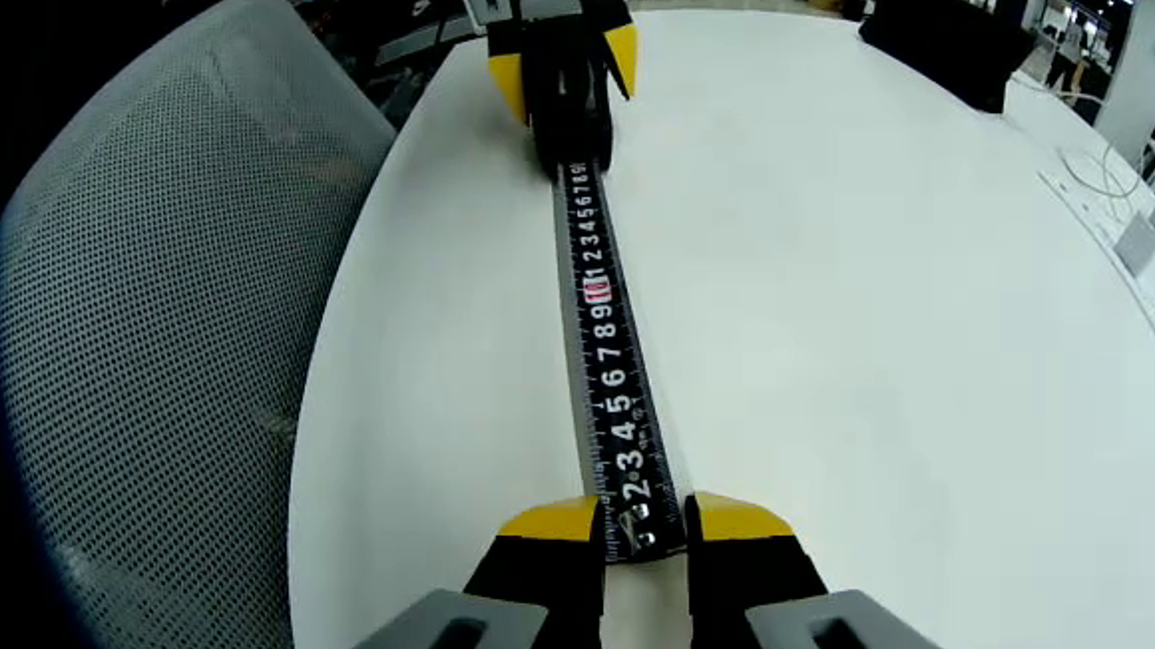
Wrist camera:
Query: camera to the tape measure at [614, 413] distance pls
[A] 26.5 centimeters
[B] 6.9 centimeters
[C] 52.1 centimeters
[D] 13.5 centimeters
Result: [D]
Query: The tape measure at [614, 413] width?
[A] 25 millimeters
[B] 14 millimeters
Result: [A]
